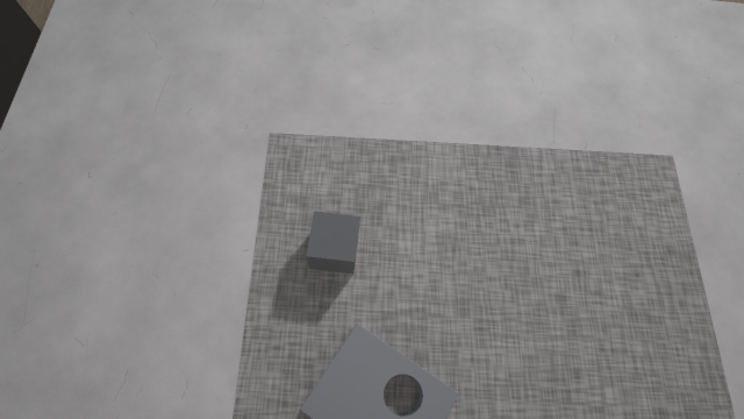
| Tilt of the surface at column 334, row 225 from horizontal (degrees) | 0 |
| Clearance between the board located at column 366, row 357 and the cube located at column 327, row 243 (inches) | 1.5 |
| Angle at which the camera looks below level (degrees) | 68 |
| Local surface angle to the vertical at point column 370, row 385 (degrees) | 90 |
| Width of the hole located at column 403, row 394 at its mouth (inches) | 1.0 |
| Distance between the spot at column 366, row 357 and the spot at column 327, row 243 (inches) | 3.1 |
